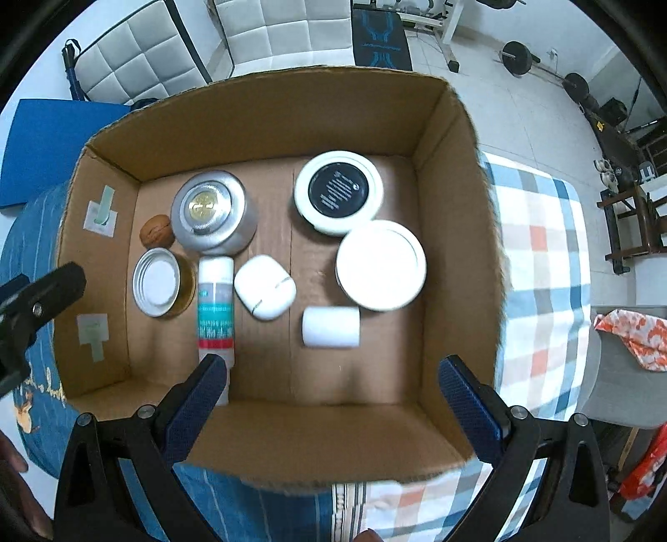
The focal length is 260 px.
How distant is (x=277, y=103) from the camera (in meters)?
0.149

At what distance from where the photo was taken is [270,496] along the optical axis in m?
0.200

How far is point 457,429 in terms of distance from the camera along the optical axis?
0.130 m

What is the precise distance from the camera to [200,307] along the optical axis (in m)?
0.194

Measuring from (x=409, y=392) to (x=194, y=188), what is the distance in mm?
253

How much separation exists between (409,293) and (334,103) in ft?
0.489

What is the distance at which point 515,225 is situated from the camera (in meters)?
0.220

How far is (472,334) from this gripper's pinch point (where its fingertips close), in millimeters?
82

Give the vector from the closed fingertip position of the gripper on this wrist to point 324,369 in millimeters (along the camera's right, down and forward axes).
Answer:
(-9, 39, 84)

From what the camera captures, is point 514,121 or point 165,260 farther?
point 514,121

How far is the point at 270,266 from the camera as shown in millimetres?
206

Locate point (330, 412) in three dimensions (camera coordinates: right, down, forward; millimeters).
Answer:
(-2, 111, 199)

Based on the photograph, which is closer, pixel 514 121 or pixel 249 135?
pixel 249 135

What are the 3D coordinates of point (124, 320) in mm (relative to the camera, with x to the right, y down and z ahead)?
(-230, 43, 212)

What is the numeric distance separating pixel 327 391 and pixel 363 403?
35mm

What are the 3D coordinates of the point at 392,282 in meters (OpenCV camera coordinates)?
(0.043, 0.001, 0.180)

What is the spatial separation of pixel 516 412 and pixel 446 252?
130 mm

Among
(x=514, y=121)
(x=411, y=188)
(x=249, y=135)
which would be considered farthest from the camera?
(x=514, y=121)

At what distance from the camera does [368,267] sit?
7.14 inches

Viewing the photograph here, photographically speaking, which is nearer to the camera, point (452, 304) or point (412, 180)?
point (452, 304)

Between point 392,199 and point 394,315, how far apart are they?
0.104m

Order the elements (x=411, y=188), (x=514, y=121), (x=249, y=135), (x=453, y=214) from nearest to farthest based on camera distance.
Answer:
(x=453, y=214)
(x=249, y=135)
(x=411, y=188)
(x=514, y=121)

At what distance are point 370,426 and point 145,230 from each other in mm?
264

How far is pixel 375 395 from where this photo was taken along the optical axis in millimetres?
211

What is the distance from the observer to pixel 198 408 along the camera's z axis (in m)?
0.076

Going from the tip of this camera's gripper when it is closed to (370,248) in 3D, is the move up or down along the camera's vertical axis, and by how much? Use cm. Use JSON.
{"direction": "up", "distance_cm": 6.1}

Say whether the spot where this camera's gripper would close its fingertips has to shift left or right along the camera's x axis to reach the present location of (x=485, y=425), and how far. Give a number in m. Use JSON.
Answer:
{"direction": "right", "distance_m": 0.048}
